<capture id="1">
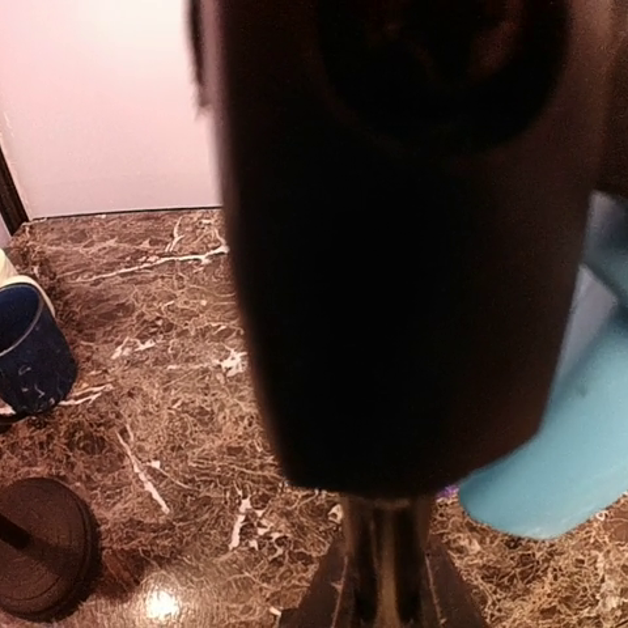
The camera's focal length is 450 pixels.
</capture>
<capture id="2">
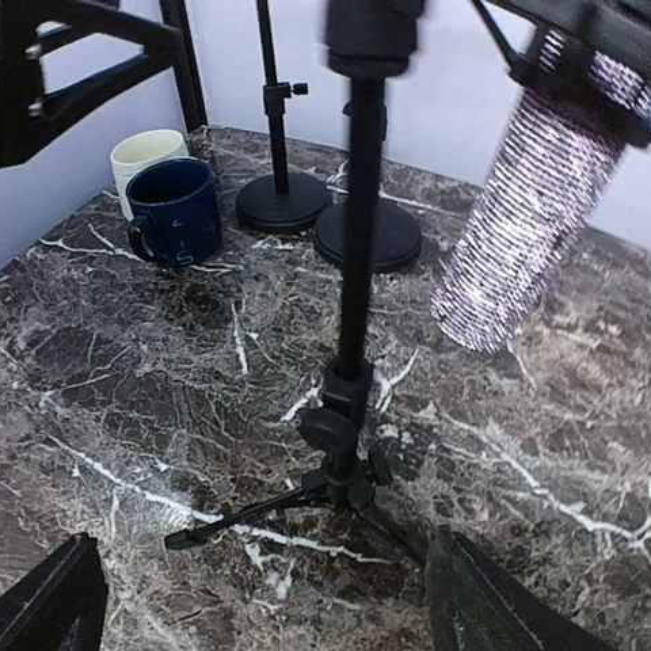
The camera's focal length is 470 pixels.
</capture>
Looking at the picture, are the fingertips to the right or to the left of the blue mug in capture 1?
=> right
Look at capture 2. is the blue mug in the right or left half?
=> left
